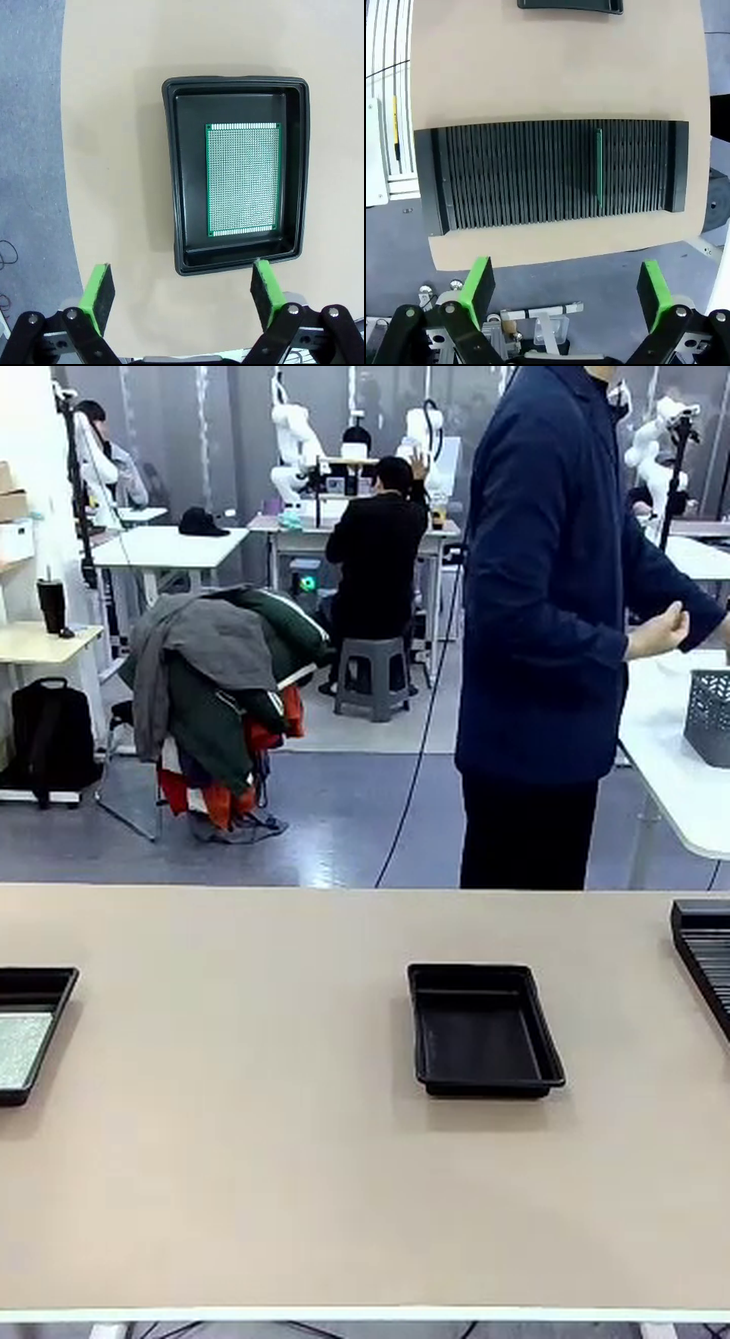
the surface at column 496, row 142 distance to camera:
44.0 cm
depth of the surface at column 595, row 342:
168.4 cm
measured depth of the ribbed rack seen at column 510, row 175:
45.1 cm
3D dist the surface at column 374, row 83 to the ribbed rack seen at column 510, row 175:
40.9 cm
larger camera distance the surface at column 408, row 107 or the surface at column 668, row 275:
the surface at column 668, row 275
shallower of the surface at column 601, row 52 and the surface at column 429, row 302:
the surface at column 601, row 52
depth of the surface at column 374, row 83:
51.1 cm
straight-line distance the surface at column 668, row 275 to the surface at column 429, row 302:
155.1 cm
